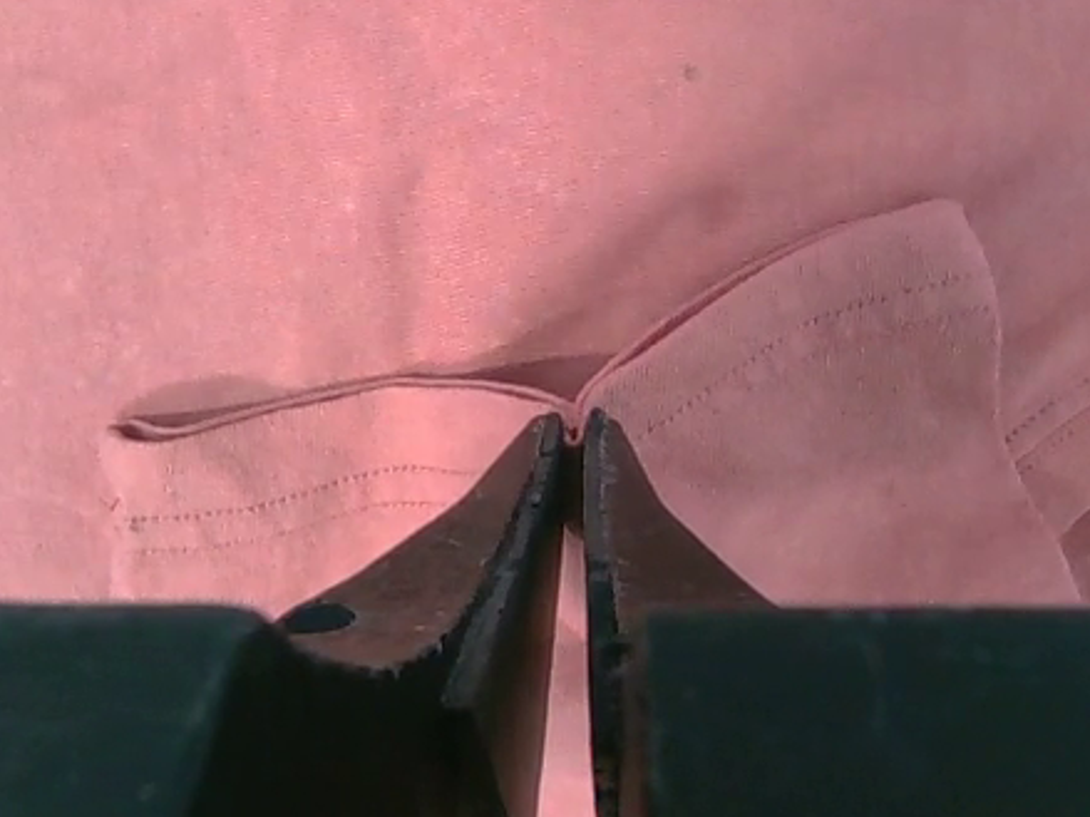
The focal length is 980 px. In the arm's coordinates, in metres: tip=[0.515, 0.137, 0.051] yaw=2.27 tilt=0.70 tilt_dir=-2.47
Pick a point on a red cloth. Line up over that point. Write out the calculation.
Red cloth: at (371, 65)
Going straight down, the gripper lands at: (577, 388)
Error right in the picture ≈ -0.035 m
Error up in the picture ≈ 0.058 m
Picture right, in the arm's axes = (cos(yaw), sin(yaw)) = (cos(2.27), sin(2.27)) = (-0.644, 0.765)
Picture up, in the arm's axes = (-sin(yaw), cos(yaw)) = (-0.765, -0.644)
Move = error right * picture right + error up * picture up = -0.035 * (-0.644, 0.765) + 0.058 * (-0.765, -0.644) = (-0.022, -0.064) m
Target = tip + move = (0.515, 0.137) + (-0.022, -0.064) = (0.493, 0.073) m
Distance to move = sqrt((-0.022)^2 + (-0.064)^2) = 0.068 m
Lined up already (within 0.02 m)? 0.068 >= 0.02, so no
